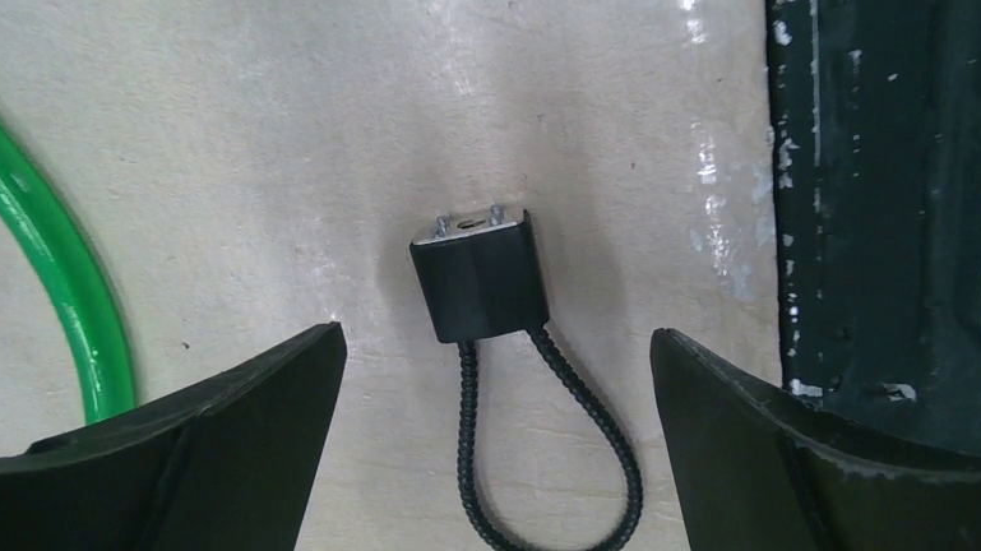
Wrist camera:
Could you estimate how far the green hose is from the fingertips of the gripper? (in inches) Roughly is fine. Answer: around 6 in
